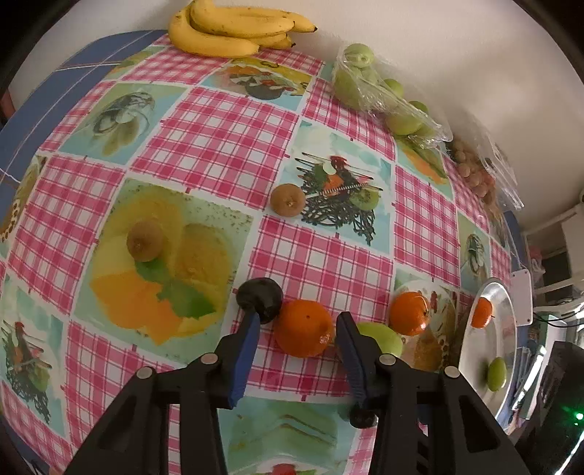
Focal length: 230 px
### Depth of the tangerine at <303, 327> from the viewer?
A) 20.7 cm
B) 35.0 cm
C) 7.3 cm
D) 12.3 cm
D

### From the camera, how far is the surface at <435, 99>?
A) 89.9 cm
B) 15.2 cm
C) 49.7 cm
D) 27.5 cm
D

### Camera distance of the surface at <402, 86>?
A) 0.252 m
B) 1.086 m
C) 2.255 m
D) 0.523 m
A

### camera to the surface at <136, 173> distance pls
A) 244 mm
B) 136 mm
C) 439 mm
B

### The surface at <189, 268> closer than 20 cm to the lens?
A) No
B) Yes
B

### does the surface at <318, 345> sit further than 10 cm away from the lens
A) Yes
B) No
A

